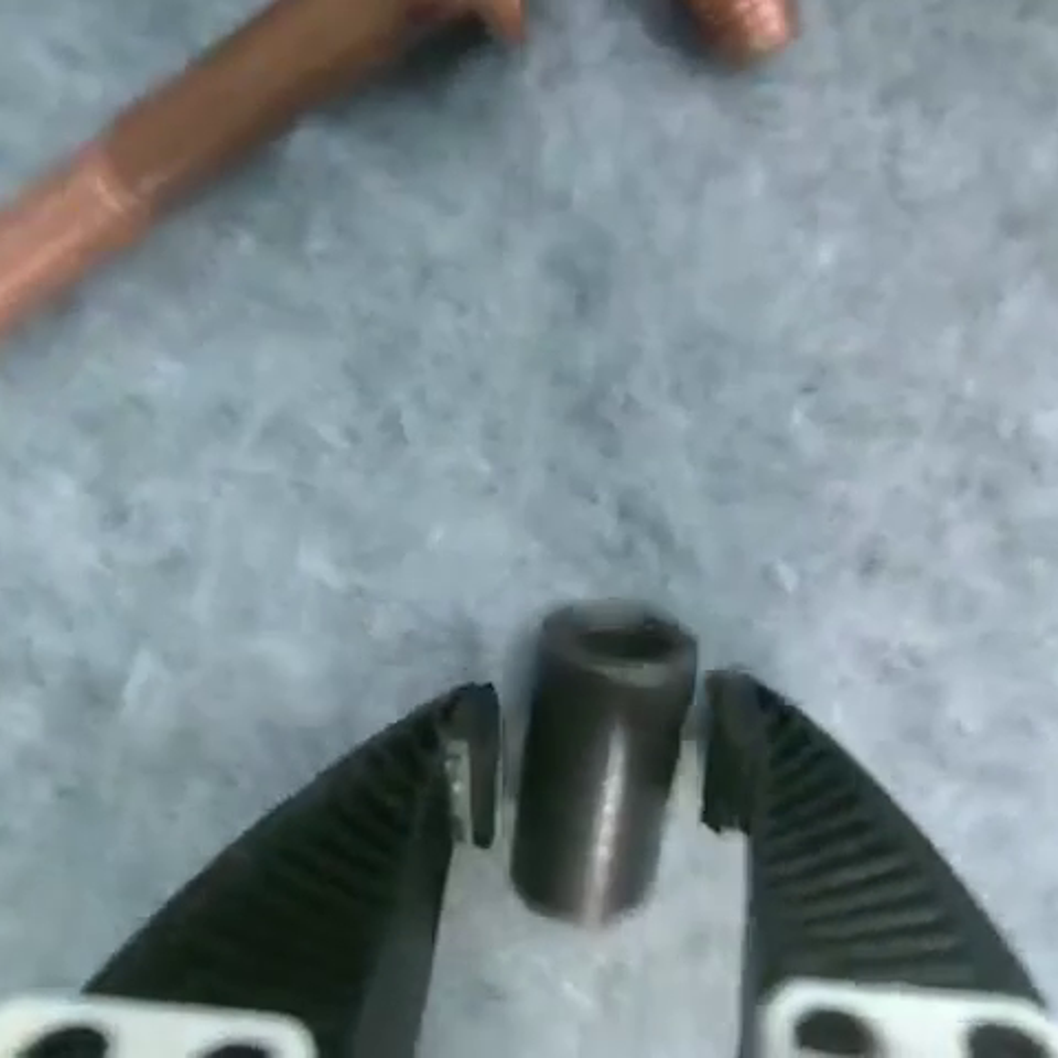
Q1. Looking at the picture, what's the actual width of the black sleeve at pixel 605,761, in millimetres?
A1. About 17 millimetres.

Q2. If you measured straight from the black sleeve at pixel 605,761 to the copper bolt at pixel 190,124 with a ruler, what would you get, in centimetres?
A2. About 7.3 centimetres.

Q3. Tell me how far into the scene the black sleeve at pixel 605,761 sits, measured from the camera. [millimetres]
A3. About 107 millimetres.

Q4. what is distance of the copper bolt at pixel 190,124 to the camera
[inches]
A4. About 3.5 inches.

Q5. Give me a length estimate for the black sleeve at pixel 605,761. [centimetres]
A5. About 3.7 centimetres.

